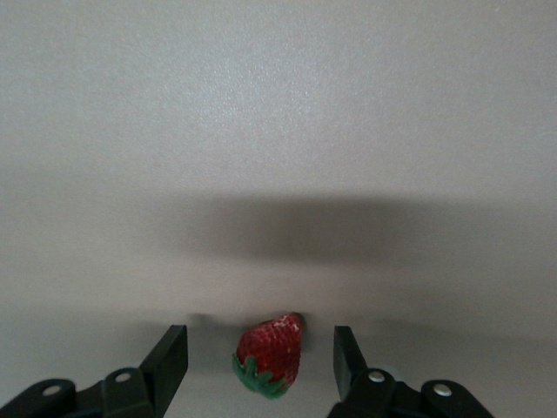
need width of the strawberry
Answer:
~2.9cm.
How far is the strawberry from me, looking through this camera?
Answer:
~14.3cm.
